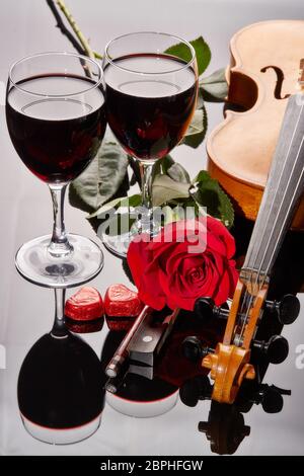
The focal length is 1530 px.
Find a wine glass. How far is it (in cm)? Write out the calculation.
Location: (57, 154)
Edges: (55, 53), (59, 286)
Size in the image = √((59 − 55)² + (286 − 53)²) = 233 px
Real size ≈ 16.0 cm
Depth = focal length × real size / size in the image = 1530 × 16.0 / 233 = 105.1 cm
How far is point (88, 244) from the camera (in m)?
1.119
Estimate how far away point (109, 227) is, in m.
1.134
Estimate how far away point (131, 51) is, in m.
1.126
